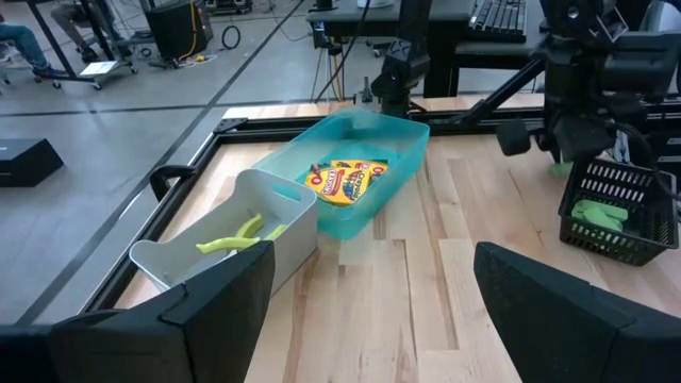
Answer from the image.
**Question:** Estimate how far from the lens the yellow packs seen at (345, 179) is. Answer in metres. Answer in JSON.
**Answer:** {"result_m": 0.55}

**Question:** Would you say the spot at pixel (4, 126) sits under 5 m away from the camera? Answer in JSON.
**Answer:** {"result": true}

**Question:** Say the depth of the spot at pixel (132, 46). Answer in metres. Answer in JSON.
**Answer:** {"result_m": 3.88}

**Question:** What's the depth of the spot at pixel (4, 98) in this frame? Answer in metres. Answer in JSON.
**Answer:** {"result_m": 3.47}

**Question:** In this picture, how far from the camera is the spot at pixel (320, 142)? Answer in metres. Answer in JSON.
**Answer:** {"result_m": 0.65}

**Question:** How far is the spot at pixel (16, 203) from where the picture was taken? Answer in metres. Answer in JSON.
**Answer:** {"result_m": 2.03}

